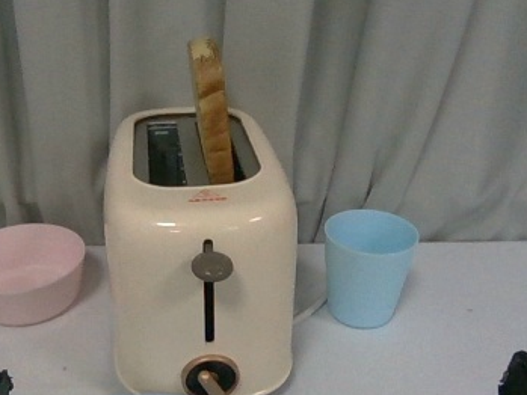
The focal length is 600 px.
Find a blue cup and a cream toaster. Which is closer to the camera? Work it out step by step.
Blue cup: at (372, 299), depth ≈ 49.3 cm
Cream toaster: at (201, 254), depth ≈ 35.4 cm
Compare the depths: 35.4 < 49.3
Closer: cream toaster
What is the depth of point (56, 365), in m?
0.48
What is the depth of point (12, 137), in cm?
55.9
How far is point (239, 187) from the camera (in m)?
0.39
